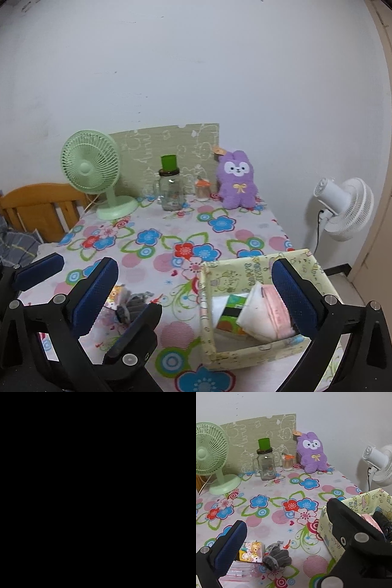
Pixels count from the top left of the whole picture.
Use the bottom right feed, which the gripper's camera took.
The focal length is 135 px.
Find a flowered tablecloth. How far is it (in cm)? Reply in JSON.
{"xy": [278, 501], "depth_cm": 47.3}
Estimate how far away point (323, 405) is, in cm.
65.4
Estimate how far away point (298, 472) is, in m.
0.67
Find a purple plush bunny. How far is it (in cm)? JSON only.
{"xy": [312, 453], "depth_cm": 63.8}
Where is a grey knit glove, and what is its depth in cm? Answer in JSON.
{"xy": [277, 557], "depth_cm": 25.4}
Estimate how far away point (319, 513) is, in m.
0.41
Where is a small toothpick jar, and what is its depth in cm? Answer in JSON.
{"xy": [288, 463], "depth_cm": 67.1}
